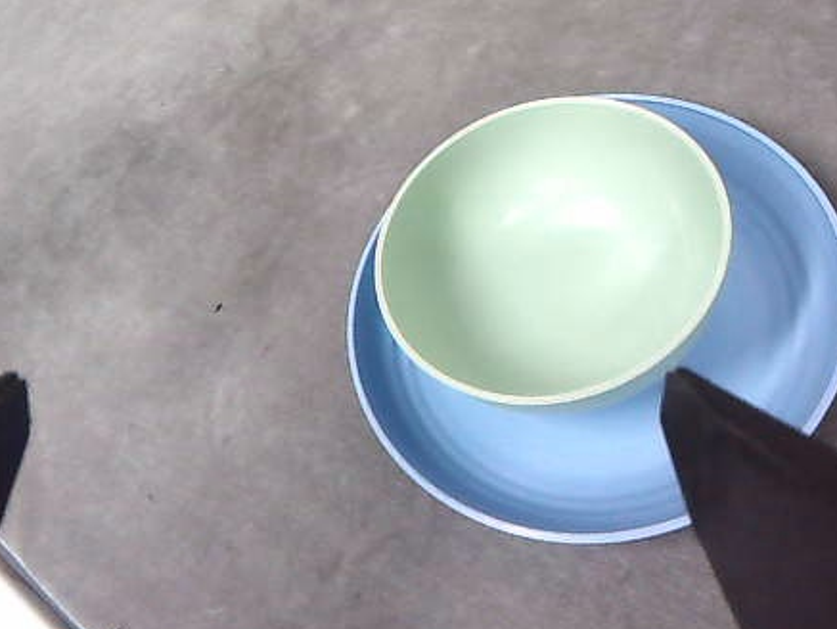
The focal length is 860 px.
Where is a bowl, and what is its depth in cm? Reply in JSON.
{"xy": [552, 250], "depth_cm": 38.9}
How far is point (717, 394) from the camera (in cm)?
11.1
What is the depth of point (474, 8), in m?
0.507
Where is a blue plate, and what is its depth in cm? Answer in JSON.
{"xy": [562, 476], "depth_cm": 33.3}
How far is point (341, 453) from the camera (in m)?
0.383
